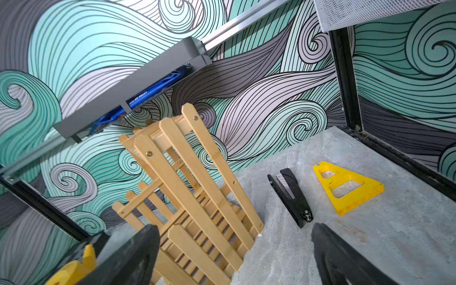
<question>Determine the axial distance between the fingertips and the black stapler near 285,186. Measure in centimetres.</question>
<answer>23.5 cm</answer>
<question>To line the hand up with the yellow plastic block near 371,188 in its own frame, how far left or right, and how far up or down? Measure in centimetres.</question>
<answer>right: 25.3 cm / down: 11.6 cm</answer>
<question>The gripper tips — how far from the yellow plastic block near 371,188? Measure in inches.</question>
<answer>12.7 in</answer>
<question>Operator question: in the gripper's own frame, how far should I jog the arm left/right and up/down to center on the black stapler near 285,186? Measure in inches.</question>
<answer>right: 4.9 in / down: 6.8 in</answer>
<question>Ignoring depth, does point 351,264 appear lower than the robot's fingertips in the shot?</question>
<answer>yes</answer>
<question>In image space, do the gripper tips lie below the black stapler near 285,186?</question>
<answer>yes</answer>
